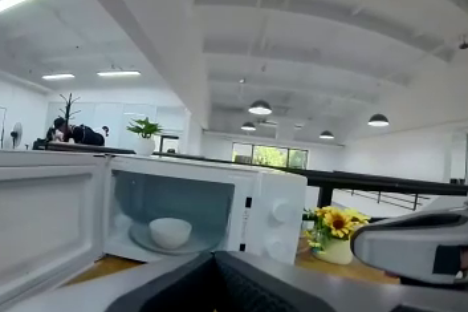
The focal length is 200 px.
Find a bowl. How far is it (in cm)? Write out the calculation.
Location: (169, 233)
Endpoints: (150, 234), (190, 234)
Size in the image = 190 - 150 = 40 px
Actual size ≈ 9.3 cm
Depth = focal length * actual size / size in the image = 200 * 9.3 / 40 = 46.5 cm
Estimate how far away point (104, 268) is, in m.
0.384
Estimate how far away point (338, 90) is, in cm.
495.2
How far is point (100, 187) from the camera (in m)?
0.401
